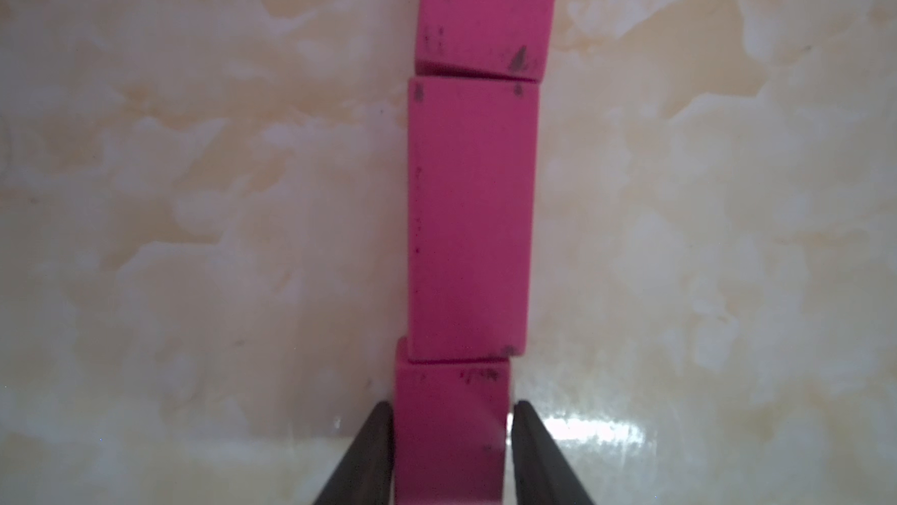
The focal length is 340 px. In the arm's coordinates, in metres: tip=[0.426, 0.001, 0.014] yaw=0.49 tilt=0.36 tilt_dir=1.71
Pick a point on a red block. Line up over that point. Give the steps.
Red block: pixel (449, 398)
Going straight down, the gripper lands at: (454, 417)
Offset right in the picture ≈ -0.004 m
Offset up in the picture ≈ 0.016 m
Picture right, in the arm's axes = (cos(yaw), sin(yaw)) = (cos(0.49), sin(0.49)) = (0.882, 0.471)
Picture up, in the arm's axes = (-sin(yaw), cos(yaw)) = (-0.471, 0.882)
Move = offset right × picture right + offset up × picture up = -0.004 × (0.882, 0.471) + 0.016 × (-0.471, 0.882) = (-0.011, 0.012) m
Goal = tip + move = (0.426, 0.001) + (-0.011, 0.012) = (0.415, 0.013) m
Distance to move = √((-0.011)² + 0.012²) = 0.016 m
Lined up to begin with (within 0.02 m)? 0.016 < 0.02, so yes
